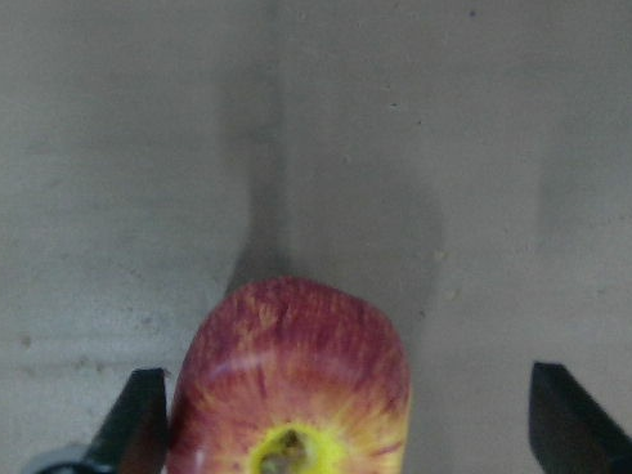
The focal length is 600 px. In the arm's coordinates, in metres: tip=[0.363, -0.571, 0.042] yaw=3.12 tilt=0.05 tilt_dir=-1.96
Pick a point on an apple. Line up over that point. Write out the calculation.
Apple: at (291, 371)
Going straight down, the gripper lands at: (344, 382)
Offset right in the picture ≈ -0.014 m
Offset up in the picture ≈ 0.013 m
Picture right, in the arm's axes = (cos(yaw), sin(yaw)) = (cos(3.12), sin(3.12)) = (-1.000, 0.022)
Picture up, in the arm's axes = (-sin(yaw), cos(yaw)) = (-0.022, -1.000)
Move = offset right × picture right + offset up × picture up = -0.014 × (-1.000, 0.022) + 0.013 × (-0.022, -1.000) = (0.014, -0.013) m
Goal = tip + move = (0.363, -0.571) + (0.014, -0.013) = (0.377, -0.584) m
Length of the move = √(0.014² + (-0.013)²) = 0.019 m
Already lined up (within 0.02 m)? 0.019 < 0.02, so yes
